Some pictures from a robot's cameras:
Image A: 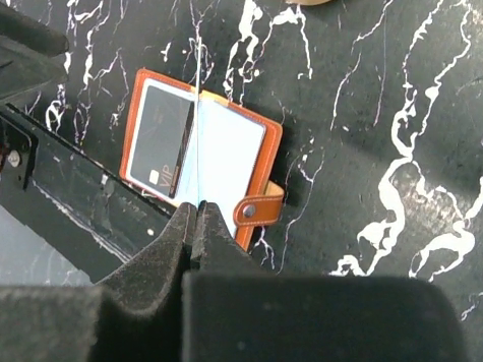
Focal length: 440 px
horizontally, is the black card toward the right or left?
left
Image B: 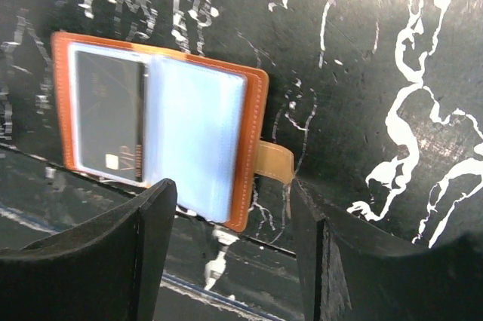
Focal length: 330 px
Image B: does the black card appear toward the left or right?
left
